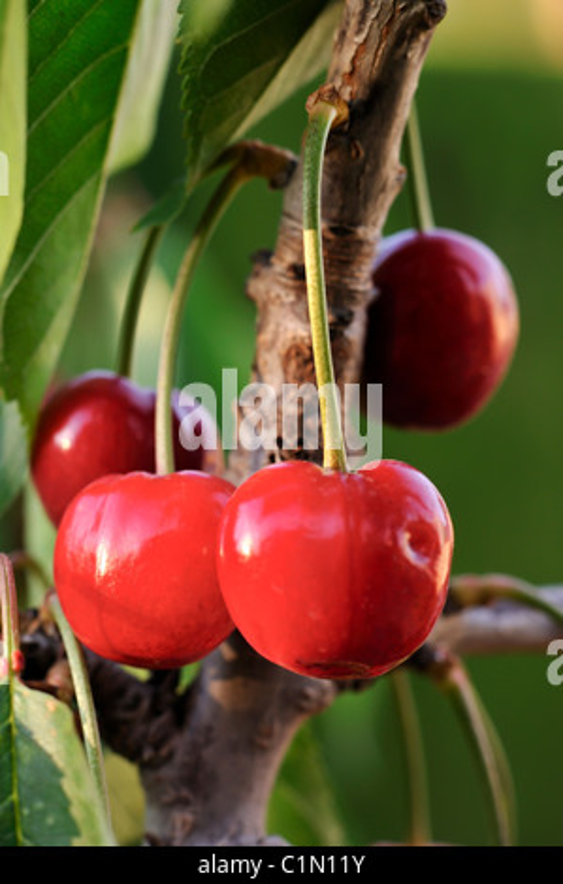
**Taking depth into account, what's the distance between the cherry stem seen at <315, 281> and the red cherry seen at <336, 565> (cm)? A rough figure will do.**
3 cm

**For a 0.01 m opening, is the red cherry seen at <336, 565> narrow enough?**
No

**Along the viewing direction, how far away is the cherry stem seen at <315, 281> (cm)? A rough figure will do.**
18 cm

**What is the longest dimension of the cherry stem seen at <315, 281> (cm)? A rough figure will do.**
4 cm

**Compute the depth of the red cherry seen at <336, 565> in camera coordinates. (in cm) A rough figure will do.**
18 cm

